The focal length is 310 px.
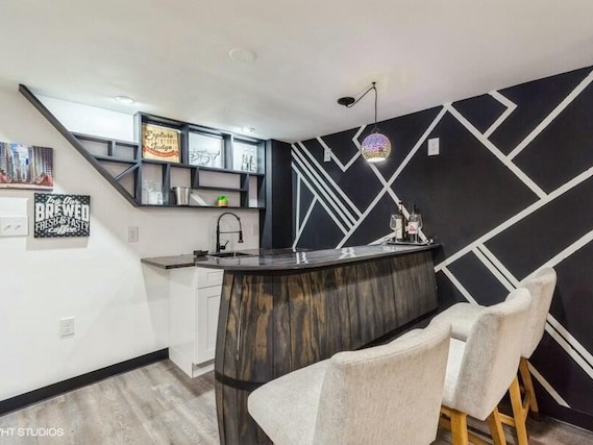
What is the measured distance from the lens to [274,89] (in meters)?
2.22

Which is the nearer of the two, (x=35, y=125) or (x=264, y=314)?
(x=264, y=314)

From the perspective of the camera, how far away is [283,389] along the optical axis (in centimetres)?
116

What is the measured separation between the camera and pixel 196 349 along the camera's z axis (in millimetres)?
2469

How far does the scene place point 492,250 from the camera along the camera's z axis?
223 cm

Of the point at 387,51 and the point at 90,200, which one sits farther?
the point at 90,200

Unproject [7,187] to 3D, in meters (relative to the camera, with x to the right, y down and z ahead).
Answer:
(-1.98, -0.24, 2.17)

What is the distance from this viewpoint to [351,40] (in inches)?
63.5

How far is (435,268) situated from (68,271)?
2925mm

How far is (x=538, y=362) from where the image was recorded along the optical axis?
2026mm

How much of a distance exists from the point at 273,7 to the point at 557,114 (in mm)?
1931

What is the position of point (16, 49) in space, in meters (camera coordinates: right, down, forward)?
(-1.54, -0.95, 1.75)

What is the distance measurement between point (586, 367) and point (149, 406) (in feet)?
9.37

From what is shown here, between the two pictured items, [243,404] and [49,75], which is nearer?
[243,404]

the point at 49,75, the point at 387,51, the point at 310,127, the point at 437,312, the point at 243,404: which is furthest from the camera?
the point at 310,127

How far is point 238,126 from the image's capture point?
3.14m

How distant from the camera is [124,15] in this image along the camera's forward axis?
1.45m

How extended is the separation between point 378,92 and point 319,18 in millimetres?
968

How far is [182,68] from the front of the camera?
6.38 feet

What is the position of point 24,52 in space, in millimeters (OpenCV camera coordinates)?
(-1526, -955, 1778)

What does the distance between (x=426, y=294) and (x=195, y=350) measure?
1888 millimetres

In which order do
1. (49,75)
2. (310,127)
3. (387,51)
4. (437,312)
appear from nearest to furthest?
(387,51) → (49,75) → (437,312) → (310,127)

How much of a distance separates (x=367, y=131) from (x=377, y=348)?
266 centimetres
